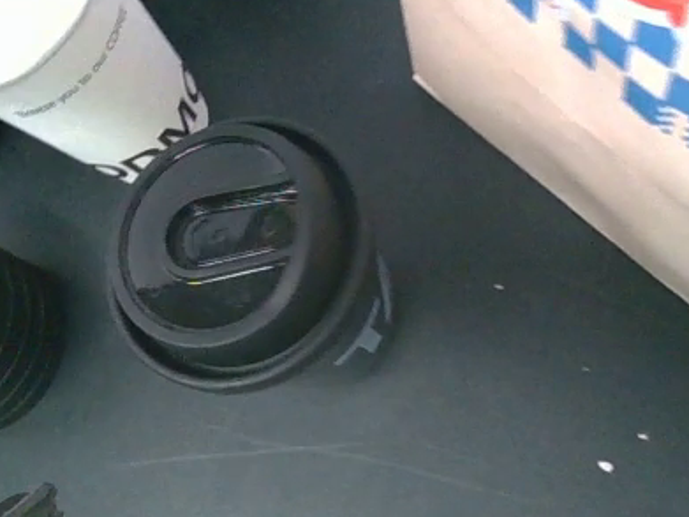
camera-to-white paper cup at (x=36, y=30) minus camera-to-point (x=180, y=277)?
0.046 m farther.
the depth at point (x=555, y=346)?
Maybe 0.267 m.
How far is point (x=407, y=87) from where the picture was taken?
About 0.326 m from the camera.
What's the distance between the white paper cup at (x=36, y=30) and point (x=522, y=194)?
roughly 0.197 m
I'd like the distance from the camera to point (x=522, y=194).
Depth: 0.292 m.
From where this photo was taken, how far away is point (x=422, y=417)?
Approximately 0.275 m.
